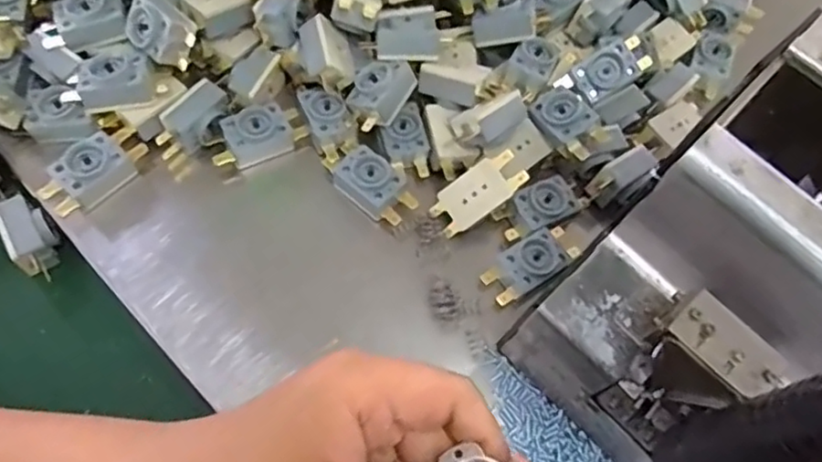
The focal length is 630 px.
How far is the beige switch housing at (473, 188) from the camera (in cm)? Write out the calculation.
Opposite edges: (432, 215), (514, 154)
Actual span ~ 5.9 cm
Span in the image = sqrt((514 - 432)**2 + (215 - 154)**2) = 102 px
Depth = focal length * actual span / span in the image = 630 * 5.9 / 102 = 36.4 cm
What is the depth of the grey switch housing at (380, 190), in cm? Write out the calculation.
Opposite edges: (348, 152), (413, 209)
Actual span ~ 5.0 cm
Span in the image = sqrt((413 - 348)**2 + (209 - 152)**2) = 86 px
Depth = focal length * actual span / span in the image = 630 * 5.0 / 86 = 36.6 cm
